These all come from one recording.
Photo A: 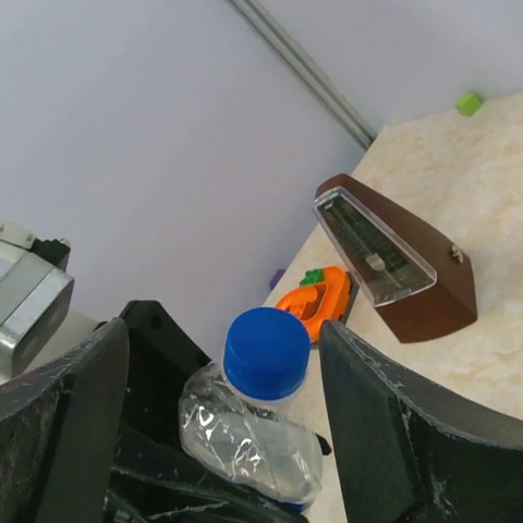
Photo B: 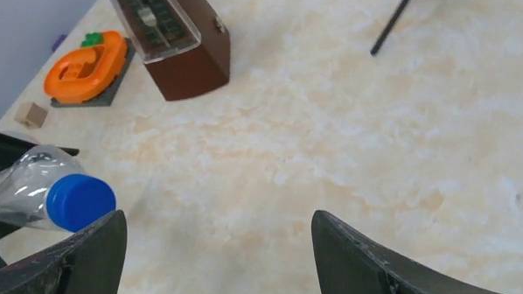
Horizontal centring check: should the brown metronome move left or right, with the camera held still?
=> right
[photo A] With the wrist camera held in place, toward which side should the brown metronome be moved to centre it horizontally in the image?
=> left
